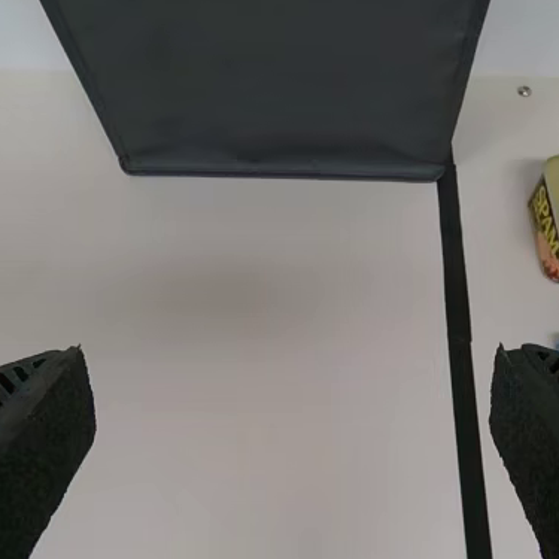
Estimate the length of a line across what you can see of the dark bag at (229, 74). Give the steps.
True span ≈ 29.6 cm
Edge pixels: (78, 74), (468, 74)
Apparent span = 468 − 78 = 390 px
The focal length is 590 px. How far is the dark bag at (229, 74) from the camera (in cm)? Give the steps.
Depth = focal length × true span ÷ apparent span = 590 × 29.6 ÷ 390 = 44.8 cm
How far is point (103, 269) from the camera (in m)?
0.497
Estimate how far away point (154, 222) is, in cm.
51.7
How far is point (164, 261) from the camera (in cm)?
50.1
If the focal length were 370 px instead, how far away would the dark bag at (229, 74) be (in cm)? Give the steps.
Depth = focal length × true span ÷ apparent span = 370 × 29.6 ÷ 390 = 28.1 cm
